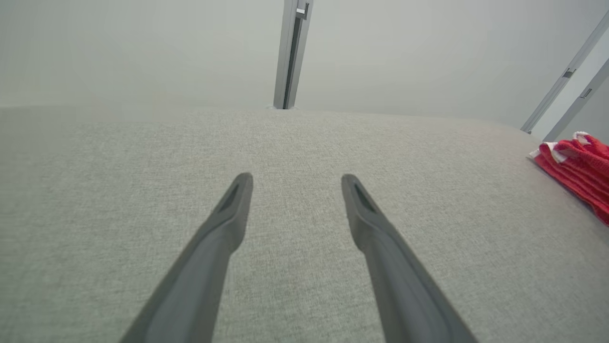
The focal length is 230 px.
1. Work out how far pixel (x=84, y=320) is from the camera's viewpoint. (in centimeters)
About 11.7 cm.
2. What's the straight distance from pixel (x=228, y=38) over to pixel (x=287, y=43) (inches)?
About 5.6 in.
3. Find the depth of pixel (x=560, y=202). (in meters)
About 0.277 m.
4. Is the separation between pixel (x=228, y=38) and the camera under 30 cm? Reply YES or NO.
NO.
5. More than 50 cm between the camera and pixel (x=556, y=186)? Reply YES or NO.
NO.
